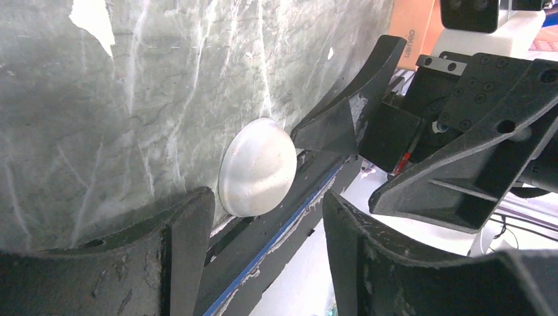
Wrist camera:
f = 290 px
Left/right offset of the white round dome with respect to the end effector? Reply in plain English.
Estimate: 0.5 centimeters to the left.

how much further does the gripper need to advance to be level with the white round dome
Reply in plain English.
The white round dome is 1.5 centimeters ahead.

